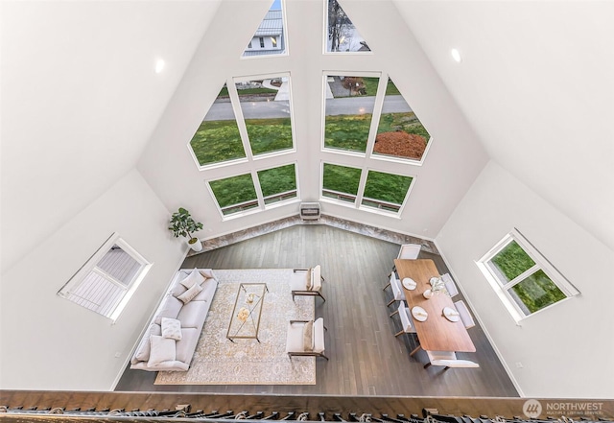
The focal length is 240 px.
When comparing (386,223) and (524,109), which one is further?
(386,223)

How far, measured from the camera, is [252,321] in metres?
4.73

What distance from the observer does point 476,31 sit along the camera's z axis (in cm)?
220

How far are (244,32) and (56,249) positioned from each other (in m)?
4.49

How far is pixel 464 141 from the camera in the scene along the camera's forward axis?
15.4ft

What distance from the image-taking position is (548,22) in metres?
1.49

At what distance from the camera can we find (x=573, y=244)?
3.18 meters

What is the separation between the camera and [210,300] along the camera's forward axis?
17.0ft

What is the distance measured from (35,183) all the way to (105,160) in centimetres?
123

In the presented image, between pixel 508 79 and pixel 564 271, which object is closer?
pixel 508 79

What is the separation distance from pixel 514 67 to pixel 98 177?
5.23 m

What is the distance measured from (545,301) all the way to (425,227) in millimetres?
2839

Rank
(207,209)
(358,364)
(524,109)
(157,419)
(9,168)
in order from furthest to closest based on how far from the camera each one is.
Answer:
(207,209), (358,364), (524,109), (9,168), (157,419)

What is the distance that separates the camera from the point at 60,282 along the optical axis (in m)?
3.41

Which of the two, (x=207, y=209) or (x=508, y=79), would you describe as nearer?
(x=508, y=79)

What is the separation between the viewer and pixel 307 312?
5.05 meters

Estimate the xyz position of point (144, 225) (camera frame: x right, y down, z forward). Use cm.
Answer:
(-346, 31, 507)

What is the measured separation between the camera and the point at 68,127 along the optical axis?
7.47ft

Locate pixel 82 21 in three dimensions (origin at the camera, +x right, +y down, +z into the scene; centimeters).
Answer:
(-156, -132, 166)

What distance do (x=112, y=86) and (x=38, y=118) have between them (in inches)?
32.5

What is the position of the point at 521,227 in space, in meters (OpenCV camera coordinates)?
(3.56, 0.27, 3.96)

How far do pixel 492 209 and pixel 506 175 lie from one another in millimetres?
682

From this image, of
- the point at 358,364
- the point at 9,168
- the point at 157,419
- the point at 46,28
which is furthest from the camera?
the point at 358,364
